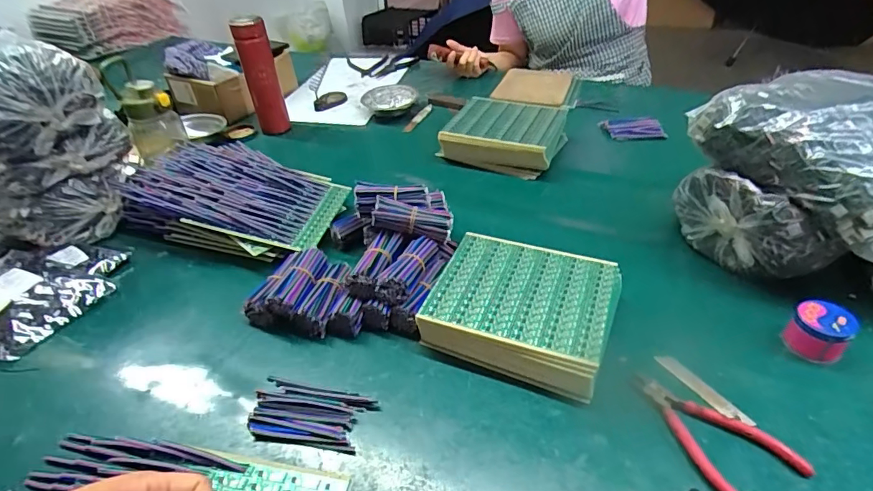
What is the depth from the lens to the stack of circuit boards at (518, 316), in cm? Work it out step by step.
Edge pixels: (429, 291), (607, 340)
Physical size parallel to the image plane: about 22.0 cm
Size in pixels = sqrt((607 - 429)^2 + (340 - 291)^2) = 185 px
Focal length: about 470 px
Depth = focal length * physical size / size in pixels = 470 * 22.0 / 185 = 55.9 cm
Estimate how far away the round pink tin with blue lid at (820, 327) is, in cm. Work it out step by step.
Edge pixels: (795, 306), (854, 338)
Physical size parallel to the image plane: about 7.2 cm
Size in pixels = sqrt((854 - 795)^2 + (338 - 306)^2) = 67 px
Depth = focal length * physical size / size in pixels = 470 * 7.2 / 67 = 50.5 cm
